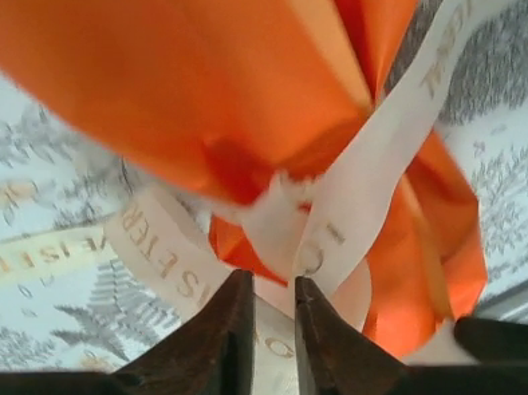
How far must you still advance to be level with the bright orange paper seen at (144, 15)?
2.6cm
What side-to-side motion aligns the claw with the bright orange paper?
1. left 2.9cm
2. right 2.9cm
1.
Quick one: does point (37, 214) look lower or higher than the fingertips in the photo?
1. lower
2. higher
2.
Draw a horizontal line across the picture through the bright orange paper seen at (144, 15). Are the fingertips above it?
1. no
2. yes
1.
